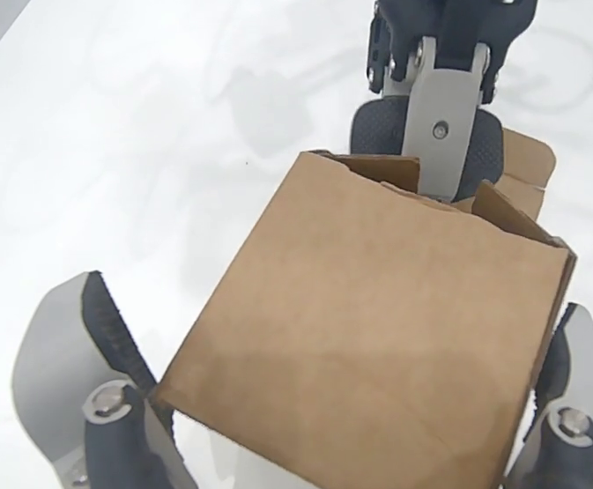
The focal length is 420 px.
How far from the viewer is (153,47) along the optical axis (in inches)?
11.49

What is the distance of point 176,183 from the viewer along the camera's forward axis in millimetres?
236

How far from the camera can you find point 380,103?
0.528 ft

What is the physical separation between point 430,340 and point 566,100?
0.205 meters

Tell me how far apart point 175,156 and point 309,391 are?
184 millimetres

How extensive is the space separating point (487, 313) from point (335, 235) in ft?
0.144

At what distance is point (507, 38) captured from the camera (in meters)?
0.125

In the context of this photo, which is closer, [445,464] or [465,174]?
[445,464]

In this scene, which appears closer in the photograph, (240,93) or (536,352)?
(536,352)

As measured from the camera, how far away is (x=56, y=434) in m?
0.082

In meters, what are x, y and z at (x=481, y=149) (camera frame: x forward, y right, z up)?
(0.150, 0.067, 0.035)

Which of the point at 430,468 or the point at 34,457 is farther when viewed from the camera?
the point at 34,457

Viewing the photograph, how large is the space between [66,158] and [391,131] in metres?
0.193

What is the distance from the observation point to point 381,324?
0.328 feet

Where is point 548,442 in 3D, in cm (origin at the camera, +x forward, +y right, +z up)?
(7.1, 4.7, -3.7)

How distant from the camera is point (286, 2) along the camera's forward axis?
0.295 m

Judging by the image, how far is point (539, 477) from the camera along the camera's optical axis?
0.214ft

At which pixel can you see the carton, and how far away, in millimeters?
(374, 342), 98 millimeters
